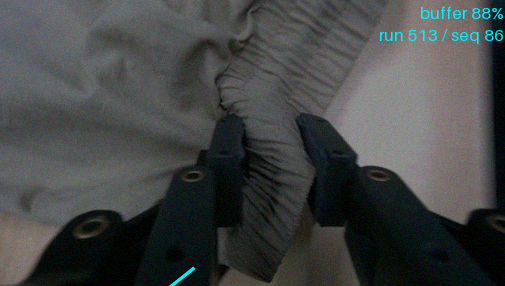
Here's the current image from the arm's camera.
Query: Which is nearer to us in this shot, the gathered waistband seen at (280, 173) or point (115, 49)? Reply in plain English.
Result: Between the gathered waistband seen at (280, 173) and point (115, 49), the one more in the foreground is the gathered waistband seen at (280, 173).
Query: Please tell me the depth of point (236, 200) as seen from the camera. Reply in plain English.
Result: The distance between the lens and point (236, 200) is 8.2 centimetres.
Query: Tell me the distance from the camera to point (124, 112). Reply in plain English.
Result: The picture puts point (124, 112) at a depth of 12.2 centimetres.
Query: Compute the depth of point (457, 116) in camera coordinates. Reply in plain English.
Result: The distance between the camera and point (457, 116) comes out to 11.6 centimetres.
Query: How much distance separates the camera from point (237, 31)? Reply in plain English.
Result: The picture puts point (237, 31) at a depth of 12.9 centimetres.
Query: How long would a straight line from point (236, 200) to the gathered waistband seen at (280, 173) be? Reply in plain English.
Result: A string stretched from point (236, 200) to the gathered waistband seen at (280, 173) would measure 2.3 centimetres.
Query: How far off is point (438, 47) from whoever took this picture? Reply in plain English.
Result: Point (438, 47) sits 12.6 centimetres from the camera.
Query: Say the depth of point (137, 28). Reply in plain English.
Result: The camera depth at point (137, 28) is 12.4 centimetres.
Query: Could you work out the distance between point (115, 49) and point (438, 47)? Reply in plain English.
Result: The actual distance between point (115, 49) and point (438, 47) is close to 16.0 centimetres.
